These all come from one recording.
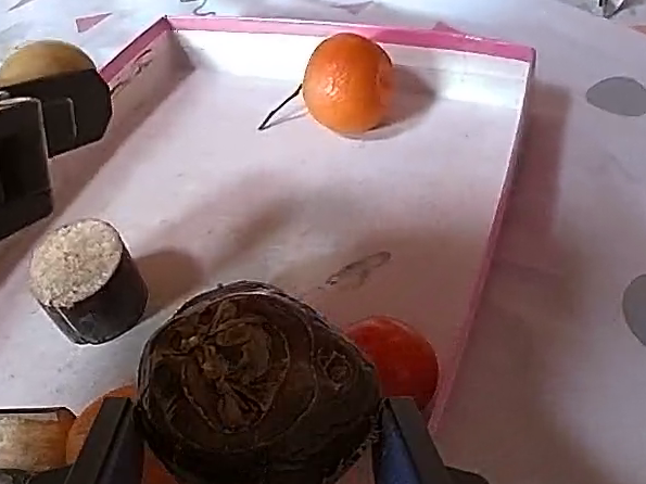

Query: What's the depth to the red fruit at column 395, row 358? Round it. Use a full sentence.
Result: From the lens, the red fruit at column 395, row 358 is about 17 cm away.
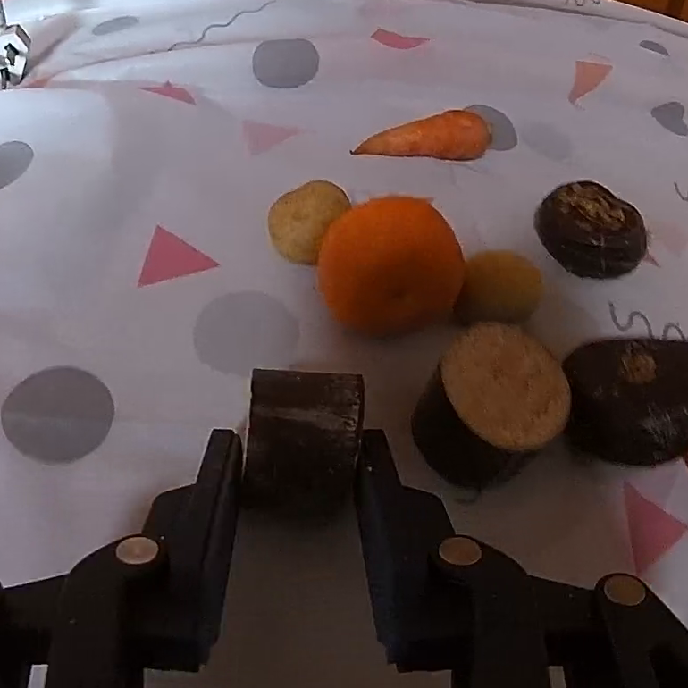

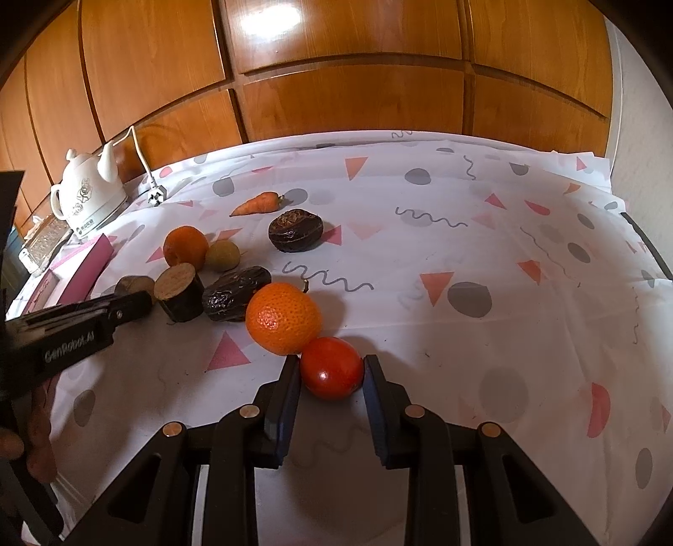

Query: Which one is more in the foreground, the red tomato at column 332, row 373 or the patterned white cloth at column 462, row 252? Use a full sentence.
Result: The nearer to the camera, of the red tomato at column 332, row 373 and the patterned white cloth at column 462, row 252, is the red tomato.
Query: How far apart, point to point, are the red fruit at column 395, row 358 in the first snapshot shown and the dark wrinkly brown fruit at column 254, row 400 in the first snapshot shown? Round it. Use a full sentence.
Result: Between the red fruit at column 395, row 358 in the first snapshot shown and the dark wrinkly brown fruit at column 254, row 400 in the first snapshot shown, the distance is 7 cm.
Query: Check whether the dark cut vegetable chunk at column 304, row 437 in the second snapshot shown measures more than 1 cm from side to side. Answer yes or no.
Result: yes
